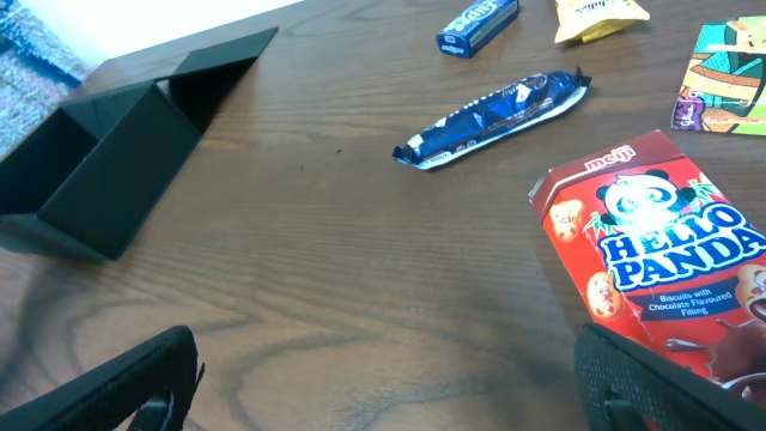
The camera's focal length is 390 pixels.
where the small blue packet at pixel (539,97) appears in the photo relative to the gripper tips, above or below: Above.
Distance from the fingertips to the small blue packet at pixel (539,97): 24.1 centimeters.
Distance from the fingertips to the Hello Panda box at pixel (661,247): 14.1 centimeters.
